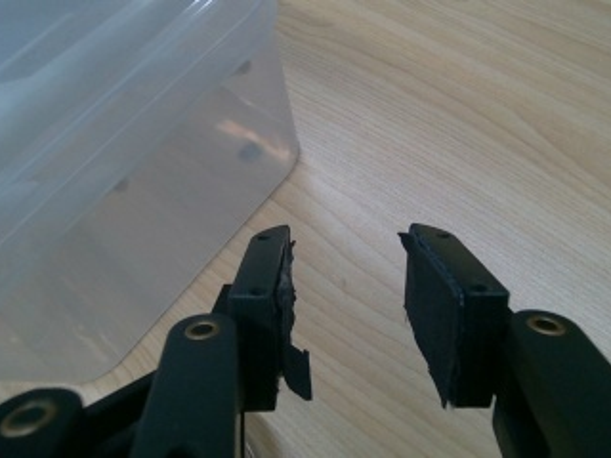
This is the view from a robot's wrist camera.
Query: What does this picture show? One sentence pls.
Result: A black two-fingered gripper is open over a light wood-grain surface, with a clear plastic container at the upper left.
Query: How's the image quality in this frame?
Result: a bit soft and grainy
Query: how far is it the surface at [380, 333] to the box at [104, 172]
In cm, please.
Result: about 12.8cm
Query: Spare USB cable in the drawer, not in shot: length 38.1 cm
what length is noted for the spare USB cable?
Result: 38.1 cm
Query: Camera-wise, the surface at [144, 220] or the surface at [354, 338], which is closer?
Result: the surface at [144, 220]
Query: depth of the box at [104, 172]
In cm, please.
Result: about 12.2cm
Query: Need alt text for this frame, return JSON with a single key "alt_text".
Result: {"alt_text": "Open black gripper jaws above a light wood-grain surface, next to a translucent plastic container"}
